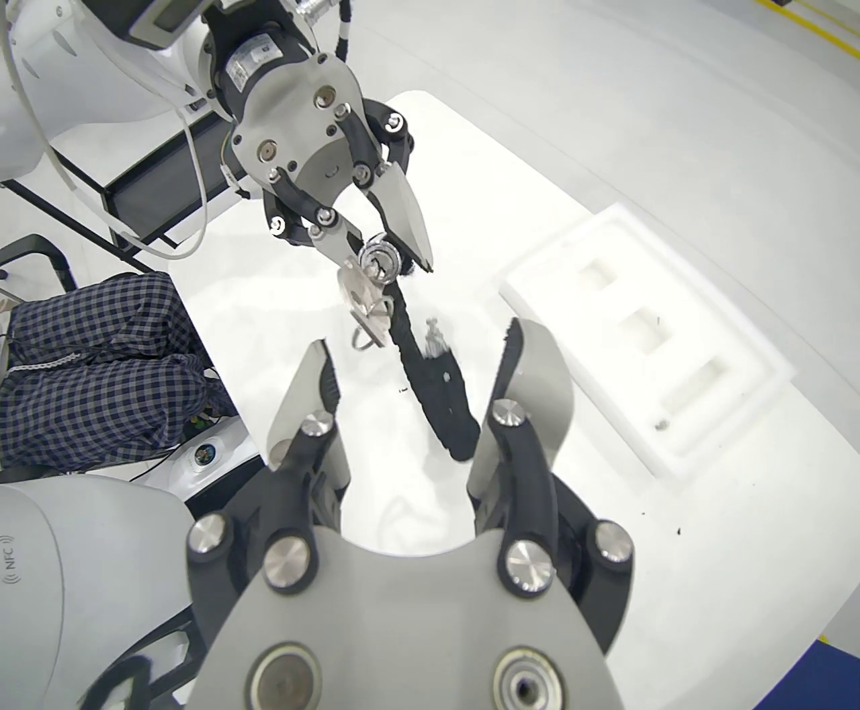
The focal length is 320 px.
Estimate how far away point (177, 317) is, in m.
0.693
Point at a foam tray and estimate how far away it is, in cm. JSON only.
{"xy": [738, 358], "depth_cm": 34.9}
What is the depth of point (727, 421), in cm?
33.3
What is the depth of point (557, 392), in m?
0.089
